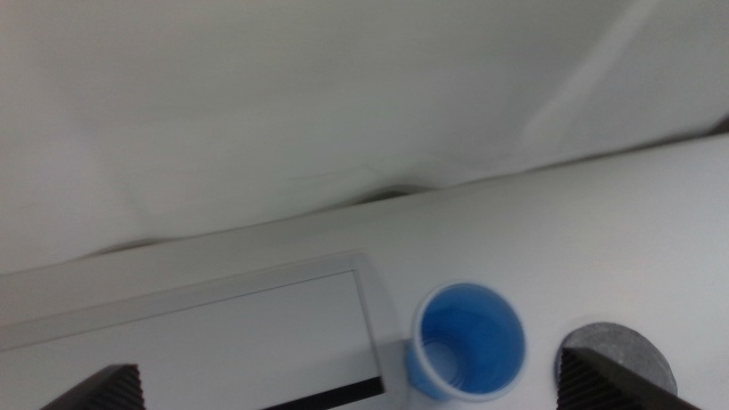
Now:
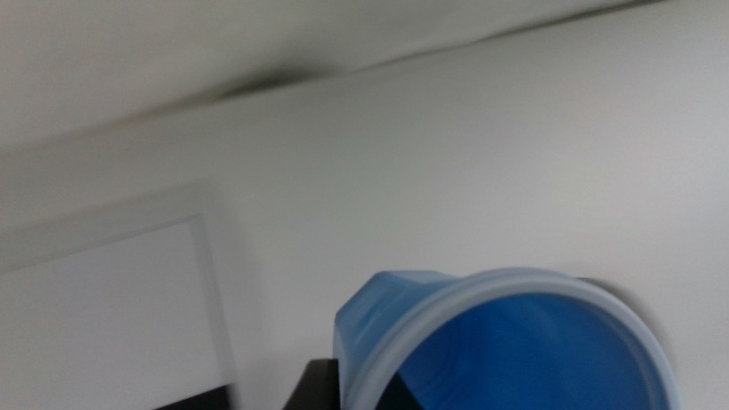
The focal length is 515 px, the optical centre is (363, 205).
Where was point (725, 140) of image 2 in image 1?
[704, 228]
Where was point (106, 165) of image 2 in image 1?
[293, 228]
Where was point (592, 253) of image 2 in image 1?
[618, 300]
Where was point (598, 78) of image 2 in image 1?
[613, 185]
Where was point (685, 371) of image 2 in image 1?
[689, 385]
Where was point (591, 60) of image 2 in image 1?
[608, 174]
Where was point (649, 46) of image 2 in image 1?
[647, 166]
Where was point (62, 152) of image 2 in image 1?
[268, 218]
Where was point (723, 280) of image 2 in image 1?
[712, 323]
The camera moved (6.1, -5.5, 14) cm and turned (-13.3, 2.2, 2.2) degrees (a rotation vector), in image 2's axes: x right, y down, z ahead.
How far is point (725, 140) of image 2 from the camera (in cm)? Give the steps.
Same point in image 1: (704, 228)
Lens distortion: small
Corrected for the turn = (704, 228) rotated by (13.3, -2.2, -2.2) degrees = (681, 95)
Shift in y = 95 - 140 = -45 px
Pixels from centre = 95 - 205 = -110 px
Depth = (focal length * move down - pixels from centre * move ahead) / shift = (515 * (-5.5) - (-110) * 14) / (-45) = (-2832.5 - (-1540)) / (-45) = -1292.5 / (-45) = 28.7 cm
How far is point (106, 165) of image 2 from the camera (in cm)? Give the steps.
Same point in image 1: (293, 228)
Lens distortion: small
Corrected for the turn = (293, 228) rotated by (13.3, -2.2, -2.2) degrees = (270, 110)
Shift in x = 270 - 106 = 164 px
Pixels from centre = 270 - 363 = -93 px
Depth = (focal length * move right - pixels from centre * move ahead) / shift = (515 * 6.1 - (-93) * 14) / 164 = (3141.5 - (-1302)) / 164 = 4443.5 / 164 = 27.1 cm
